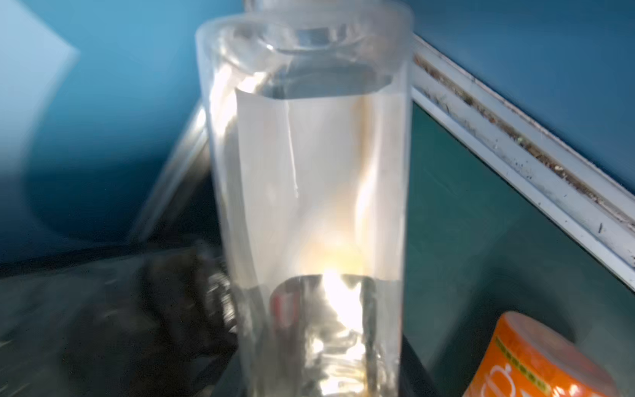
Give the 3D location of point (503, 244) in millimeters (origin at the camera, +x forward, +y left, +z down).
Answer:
(203, -143, 33)

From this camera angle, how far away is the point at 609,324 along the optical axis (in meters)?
0.17

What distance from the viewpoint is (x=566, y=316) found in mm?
186

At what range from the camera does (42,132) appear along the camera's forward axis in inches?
8.30

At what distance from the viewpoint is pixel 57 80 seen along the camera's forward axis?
0.19 meters

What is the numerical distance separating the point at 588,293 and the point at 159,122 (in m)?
0.38

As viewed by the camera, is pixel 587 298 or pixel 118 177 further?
pixel 118 177

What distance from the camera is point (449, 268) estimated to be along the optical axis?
0.22 metres

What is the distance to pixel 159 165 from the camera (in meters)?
0.29

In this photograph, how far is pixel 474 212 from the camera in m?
0.21

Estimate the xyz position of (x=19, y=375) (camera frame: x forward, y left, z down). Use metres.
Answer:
(0.132, 0.151, 0.084)

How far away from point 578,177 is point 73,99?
1.288 feet

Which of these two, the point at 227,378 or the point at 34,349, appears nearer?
the point at 227,378

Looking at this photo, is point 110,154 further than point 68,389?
Yes

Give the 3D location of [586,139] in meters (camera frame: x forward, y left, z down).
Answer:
(0.176, -0.183, -0.037)

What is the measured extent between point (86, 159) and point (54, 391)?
19.3 centimetres

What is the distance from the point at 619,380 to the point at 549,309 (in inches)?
1.89

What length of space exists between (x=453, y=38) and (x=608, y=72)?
100 millimetres

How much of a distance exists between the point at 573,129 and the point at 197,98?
1.070ft

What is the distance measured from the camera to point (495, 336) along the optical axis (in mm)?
181

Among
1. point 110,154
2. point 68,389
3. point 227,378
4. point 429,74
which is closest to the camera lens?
point 227,378

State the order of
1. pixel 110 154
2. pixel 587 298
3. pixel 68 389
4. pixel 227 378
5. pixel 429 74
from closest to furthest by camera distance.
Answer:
1. pixel 227 378
2. pixel 68 389
3. pixel 587 298
4. pixel 429 74
5. pixel 110 154

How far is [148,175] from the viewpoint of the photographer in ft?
0.97
